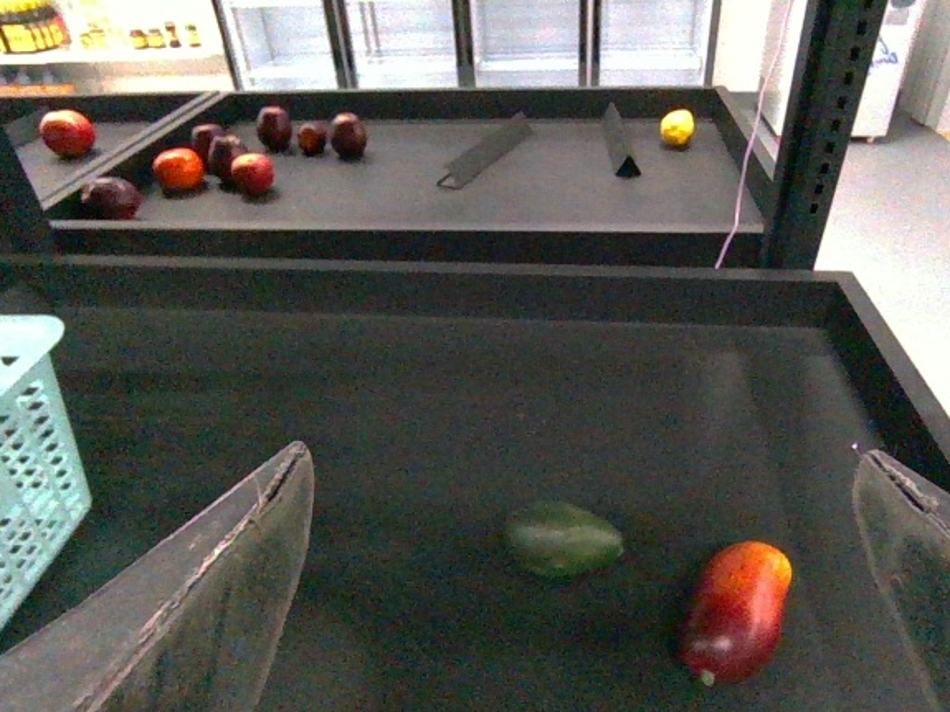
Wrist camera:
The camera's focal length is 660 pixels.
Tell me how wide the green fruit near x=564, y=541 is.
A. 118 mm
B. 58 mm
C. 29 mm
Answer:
B. 58 mm
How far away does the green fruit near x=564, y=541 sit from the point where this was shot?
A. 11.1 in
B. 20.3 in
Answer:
B. 20.3 in
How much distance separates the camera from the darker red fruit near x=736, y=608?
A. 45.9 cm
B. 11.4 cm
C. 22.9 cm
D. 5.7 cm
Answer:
A. 45.9 cm
